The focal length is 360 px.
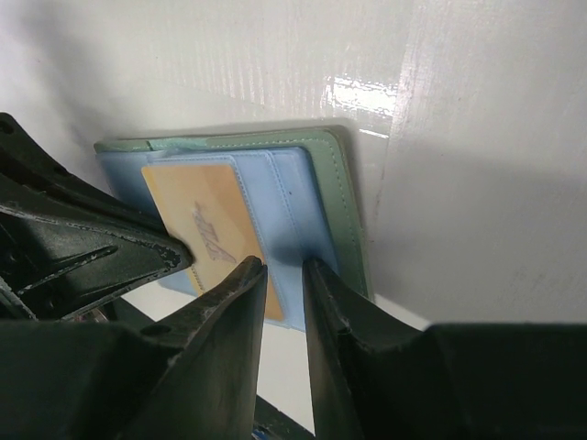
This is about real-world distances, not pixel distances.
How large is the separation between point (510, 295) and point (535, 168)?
0.04 m

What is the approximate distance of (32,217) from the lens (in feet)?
0.47

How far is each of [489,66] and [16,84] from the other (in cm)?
27.0

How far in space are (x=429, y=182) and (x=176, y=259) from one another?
0.12 m

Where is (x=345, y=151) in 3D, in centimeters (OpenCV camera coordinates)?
(1.6, -2.0, 11.4)

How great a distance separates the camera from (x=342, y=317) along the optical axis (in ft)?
0.26

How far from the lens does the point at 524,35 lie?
77mm

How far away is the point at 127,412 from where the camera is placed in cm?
3.1

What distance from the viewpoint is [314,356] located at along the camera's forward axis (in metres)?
0.10

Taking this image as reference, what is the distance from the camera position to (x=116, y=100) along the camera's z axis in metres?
0.17

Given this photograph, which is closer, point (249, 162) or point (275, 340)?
point (249, 162)

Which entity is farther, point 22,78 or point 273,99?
point 22,78

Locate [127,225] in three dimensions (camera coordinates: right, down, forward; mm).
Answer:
(-77, 5, 163)

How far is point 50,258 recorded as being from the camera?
16.2 cm

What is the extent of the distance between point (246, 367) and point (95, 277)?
0.12m

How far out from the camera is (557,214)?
3.61 inches

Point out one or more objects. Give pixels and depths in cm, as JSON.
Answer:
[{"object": "gold-orange credit card", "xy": [203, 216], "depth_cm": 15.7}]

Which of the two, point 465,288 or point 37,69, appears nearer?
point 465,288
